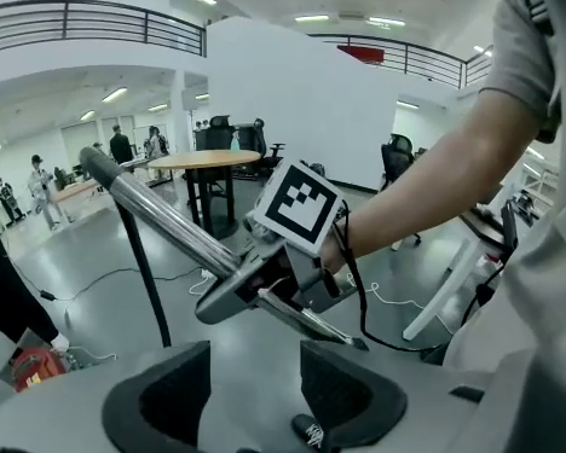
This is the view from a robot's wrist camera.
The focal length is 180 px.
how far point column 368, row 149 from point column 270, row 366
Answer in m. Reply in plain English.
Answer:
The vector from point column 368, row 149 to point column 270, row 366 has a length of 3.785 meters.
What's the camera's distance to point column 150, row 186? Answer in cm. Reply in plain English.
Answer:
Along the camera's viewing axis, point column 150, row 186 is 314.6 centimeters out.
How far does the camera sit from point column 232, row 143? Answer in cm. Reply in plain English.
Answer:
From where the picture was taken, point column 232, row 143 is about 166.9 centimeters away.
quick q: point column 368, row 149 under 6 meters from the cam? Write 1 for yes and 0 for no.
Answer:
1
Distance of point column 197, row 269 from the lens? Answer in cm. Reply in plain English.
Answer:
In this image, the depth of point column 197, row 269 is roughly 128.7 centimeters.
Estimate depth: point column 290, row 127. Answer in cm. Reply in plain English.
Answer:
Along the camera's viewing axis, point column 290, row 127 is 355.7 centimeters out.
